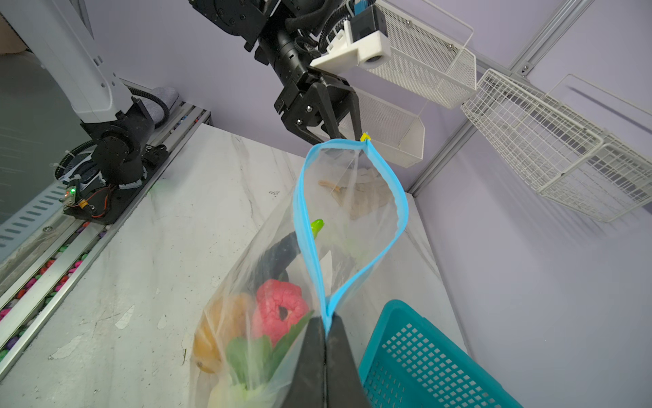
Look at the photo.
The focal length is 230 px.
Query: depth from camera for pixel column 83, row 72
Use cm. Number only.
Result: 30.0
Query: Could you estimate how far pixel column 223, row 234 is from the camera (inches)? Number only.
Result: 17.9
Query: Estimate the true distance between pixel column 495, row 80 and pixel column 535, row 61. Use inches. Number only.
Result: 8.8
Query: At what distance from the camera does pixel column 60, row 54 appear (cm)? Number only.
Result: 28.3
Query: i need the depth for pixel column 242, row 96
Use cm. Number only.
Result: 65.6
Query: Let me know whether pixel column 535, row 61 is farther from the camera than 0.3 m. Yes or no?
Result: yes
